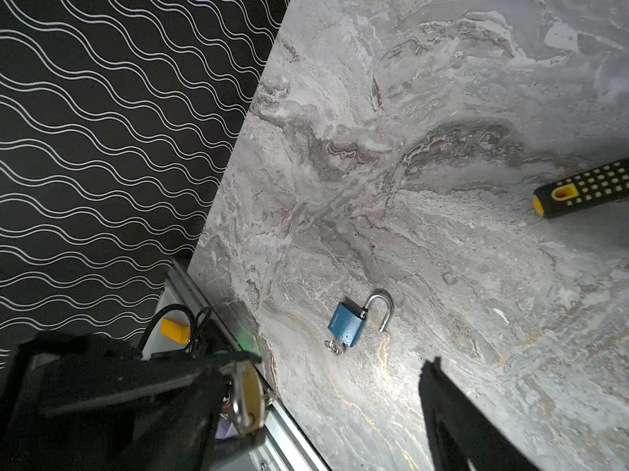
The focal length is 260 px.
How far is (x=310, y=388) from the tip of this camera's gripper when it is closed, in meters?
0.28

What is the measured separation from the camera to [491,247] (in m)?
0.24

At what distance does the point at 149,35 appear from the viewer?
447 millimetres

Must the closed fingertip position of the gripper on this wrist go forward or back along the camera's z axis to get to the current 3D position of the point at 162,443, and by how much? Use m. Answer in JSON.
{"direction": "back", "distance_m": 0.031}

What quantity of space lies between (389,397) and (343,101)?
365 millimetres

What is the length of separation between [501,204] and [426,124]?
0.391 ft

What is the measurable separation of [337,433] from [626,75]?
1.380 feet

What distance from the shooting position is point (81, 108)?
0.42 meters

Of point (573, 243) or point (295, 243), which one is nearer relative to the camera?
point (573, 243)

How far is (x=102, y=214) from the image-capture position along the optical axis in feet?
1.63

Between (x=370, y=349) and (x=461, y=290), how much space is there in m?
0.12

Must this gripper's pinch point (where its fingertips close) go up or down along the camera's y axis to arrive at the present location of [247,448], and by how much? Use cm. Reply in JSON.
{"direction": "down", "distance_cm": 3.0}

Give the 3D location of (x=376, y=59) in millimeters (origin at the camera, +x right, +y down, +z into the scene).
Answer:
(87, -231, 359)

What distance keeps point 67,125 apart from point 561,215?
2.128ft

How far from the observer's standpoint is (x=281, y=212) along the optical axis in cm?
43.0

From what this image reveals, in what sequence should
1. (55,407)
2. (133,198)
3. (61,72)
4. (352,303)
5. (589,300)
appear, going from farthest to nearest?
(133,198) → (61,72) → (352,303) → (589,300) → (55,407)

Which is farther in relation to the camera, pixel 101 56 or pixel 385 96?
pixel 101 56

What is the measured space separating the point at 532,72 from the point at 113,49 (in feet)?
1.89

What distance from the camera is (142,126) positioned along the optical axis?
0.49m

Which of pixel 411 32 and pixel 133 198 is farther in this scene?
pixel 133 198

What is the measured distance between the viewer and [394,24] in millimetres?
350

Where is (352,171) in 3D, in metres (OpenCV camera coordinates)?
(0.052, -0.082, 0.356)

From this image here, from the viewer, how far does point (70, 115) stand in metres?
0.42

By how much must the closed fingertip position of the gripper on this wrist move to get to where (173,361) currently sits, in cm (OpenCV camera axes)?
(-6.3, 0.4, 2.4)

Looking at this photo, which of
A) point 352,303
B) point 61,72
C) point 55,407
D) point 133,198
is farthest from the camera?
point 133,198

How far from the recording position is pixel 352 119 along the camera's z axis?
1.214 ft

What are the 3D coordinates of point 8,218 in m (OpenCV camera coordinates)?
(-0.469, -0.026, 0.416)
